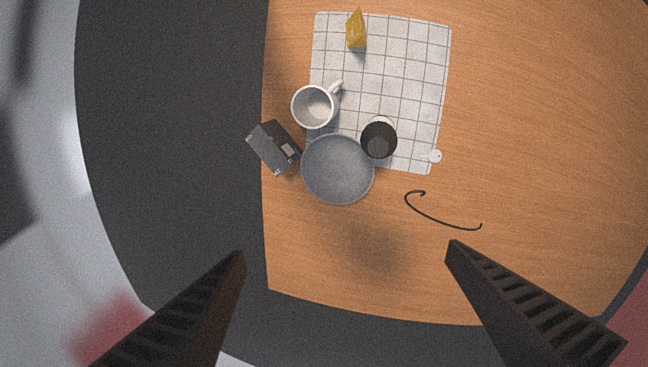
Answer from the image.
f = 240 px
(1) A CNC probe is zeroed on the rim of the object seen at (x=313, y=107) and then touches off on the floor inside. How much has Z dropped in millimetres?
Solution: 68 millimetres
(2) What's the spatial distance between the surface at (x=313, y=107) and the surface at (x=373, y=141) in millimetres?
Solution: 193 millimetres
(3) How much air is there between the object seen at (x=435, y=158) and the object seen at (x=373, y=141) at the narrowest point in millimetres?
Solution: 63 millimetres
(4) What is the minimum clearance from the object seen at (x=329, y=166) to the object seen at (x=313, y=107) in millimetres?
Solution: 17 millimetres
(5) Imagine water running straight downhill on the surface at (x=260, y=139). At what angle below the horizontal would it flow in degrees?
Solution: 0°
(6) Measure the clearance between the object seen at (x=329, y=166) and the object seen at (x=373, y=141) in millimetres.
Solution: 7 millimetres
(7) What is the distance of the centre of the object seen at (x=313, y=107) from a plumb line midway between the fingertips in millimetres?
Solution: 121 millimetres
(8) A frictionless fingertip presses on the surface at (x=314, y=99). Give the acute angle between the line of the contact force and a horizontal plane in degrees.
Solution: 90°
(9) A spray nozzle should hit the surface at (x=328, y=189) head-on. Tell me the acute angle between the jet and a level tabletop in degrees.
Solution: 44°
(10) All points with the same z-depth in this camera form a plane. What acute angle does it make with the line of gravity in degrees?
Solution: 63°
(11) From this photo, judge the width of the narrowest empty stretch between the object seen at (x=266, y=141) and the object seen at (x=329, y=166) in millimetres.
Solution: 5 millimetres
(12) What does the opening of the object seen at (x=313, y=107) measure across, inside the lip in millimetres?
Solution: 70 millimetres
